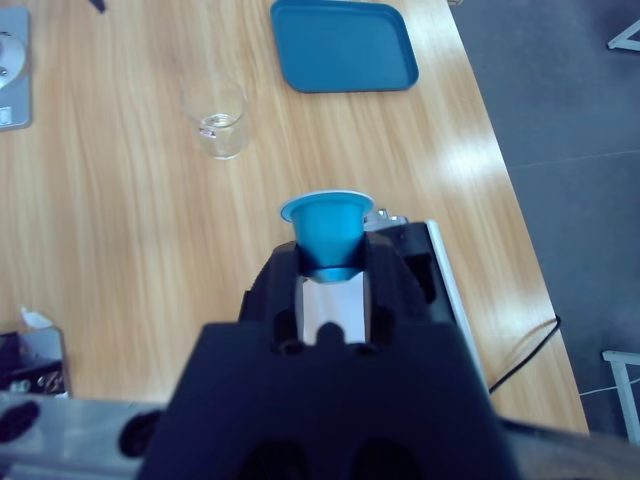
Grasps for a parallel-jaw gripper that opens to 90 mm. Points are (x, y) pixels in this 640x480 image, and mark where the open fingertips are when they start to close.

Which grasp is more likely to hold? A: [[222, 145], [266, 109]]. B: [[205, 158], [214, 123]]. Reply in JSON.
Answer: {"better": "B", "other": "finger_hits_object"}

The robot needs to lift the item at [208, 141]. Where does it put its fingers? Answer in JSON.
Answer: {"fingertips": [[188, 135], [253, 128]]}

